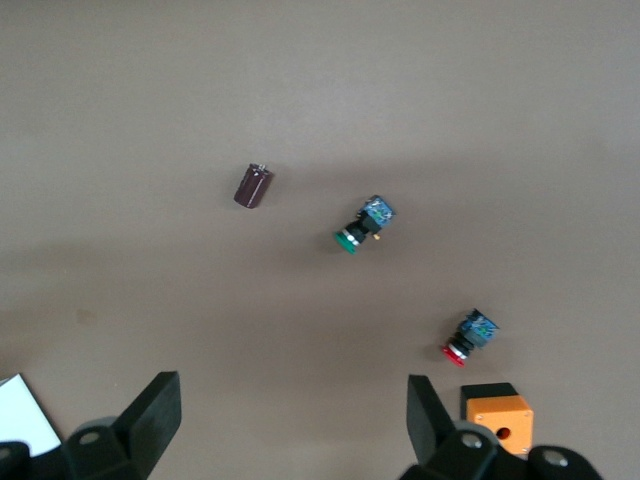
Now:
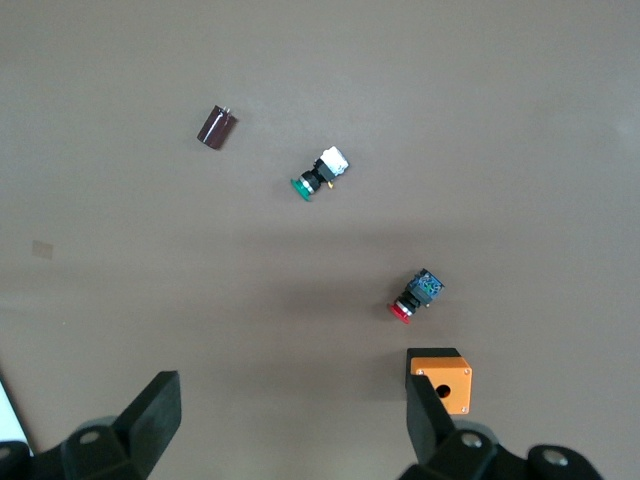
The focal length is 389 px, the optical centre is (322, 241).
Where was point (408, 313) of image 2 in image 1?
[462, 357]
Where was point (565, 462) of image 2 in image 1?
on the gripper
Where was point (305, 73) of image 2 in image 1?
[341, 121]
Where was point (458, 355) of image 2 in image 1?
[515, 393]
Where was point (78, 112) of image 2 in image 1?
[107, 180]
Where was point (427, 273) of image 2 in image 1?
[480, 316]
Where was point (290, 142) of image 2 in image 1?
[330, 194]
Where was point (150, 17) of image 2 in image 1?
[172, 76]
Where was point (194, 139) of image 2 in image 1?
[230, 199]
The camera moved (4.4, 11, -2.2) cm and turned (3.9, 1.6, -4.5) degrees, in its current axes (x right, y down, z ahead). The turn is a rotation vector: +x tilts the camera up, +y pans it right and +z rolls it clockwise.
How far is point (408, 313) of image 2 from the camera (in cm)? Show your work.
Match in image 1: (462, 357)
Lens distortion: small
With the camera's turn undone = (462, 357) rotated by (-3.9, -1.6, 4.5) degrees = (442, 396)
Disparity in y = 396 − 313 = 83 px
Pixels from centre = 396 − 241 = 155 px
Depth = (focal length × move down − pixels from centre × move ahead) ÷ disparity = (389 × 11 − 155 × (-2.2)) ÷ 83 = (4279 − (-341)) ÷ 83 = 4620 ÷ 83 = 55.7 cm
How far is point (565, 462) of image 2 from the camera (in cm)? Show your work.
Match in image 1: it moves with the camera, so can't triangulate
Estimated depth ≈ 9.2 cm
